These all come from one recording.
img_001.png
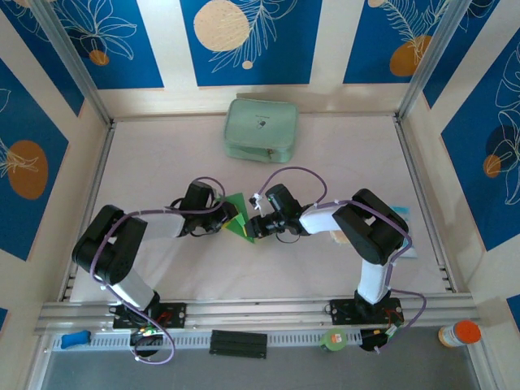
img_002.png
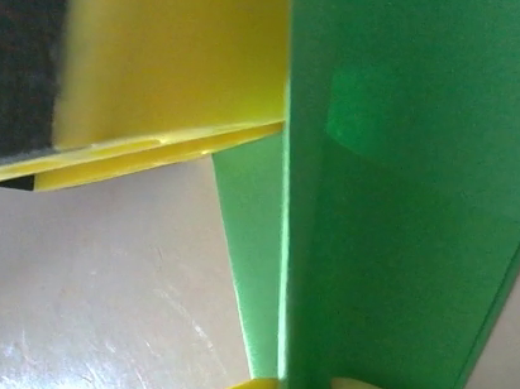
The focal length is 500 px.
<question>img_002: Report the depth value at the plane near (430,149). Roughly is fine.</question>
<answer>The camera is 3 inches from the plane near (430,149).</answer>
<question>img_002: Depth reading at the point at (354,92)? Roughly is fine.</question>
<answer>Close to 4 inches.</answer>
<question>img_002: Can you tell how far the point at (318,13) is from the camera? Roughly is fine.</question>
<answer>4 inches from the camera.</answer>
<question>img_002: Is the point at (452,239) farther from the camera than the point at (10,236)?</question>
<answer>No.</answer>
